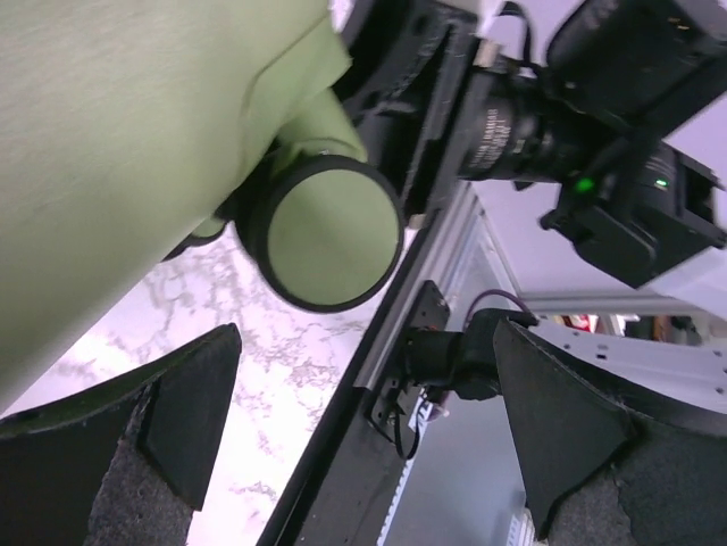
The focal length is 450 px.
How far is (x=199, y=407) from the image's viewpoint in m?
0.11

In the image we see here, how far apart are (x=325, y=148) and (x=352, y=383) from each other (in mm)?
373

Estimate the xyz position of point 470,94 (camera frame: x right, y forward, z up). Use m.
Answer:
(0.042, 0.184, 0.075)

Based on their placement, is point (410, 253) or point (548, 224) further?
point (410, 253)

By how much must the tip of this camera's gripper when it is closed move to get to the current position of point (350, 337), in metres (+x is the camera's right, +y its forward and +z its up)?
(-0.019, 0.313, -0.046)

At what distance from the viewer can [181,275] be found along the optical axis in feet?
1.05

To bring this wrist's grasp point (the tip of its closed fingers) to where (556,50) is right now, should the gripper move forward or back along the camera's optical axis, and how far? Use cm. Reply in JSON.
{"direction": "forward", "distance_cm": 6.5}

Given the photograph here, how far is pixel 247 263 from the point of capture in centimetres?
36.6

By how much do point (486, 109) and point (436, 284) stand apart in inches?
15.45

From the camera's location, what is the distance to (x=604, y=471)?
3.12 inches

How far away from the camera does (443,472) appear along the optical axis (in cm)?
58.8

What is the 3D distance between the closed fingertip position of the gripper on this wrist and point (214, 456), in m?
0.06

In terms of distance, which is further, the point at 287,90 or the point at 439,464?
the point at 439,464

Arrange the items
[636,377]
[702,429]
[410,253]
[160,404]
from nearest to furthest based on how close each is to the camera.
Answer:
[702,429], [160,404], [636,377], [410,253]

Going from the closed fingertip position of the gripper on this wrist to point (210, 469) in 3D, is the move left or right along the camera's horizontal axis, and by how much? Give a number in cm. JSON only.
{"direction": "left", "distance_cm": 4.3}

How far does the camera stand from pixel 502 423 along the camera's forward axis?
74.4 cm

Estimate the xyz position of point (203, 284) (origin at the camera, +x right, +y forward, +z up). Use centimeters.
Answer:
(-12.5, 33.5, -0.7)

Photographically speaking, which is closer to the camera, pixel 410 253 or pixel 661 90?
pixel 661 90

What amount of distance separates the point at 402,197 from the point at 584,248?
0.424ft

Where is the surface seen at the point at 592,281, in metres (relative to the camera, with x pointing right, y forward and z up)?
(0.372, 0.741, -0.011)

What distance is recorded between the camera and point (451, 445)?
0.61 meters

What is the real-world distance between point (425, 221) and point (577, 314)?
0.65 m

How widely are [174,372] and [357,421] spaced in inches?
15.09

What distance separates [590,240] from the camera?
0.26 m

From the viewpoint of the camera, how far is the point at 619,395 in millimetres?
85

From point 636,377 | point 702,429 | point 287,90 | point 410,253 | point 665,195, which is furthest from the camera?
point 410,253

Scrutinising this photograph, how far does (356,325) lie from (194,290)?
187mm
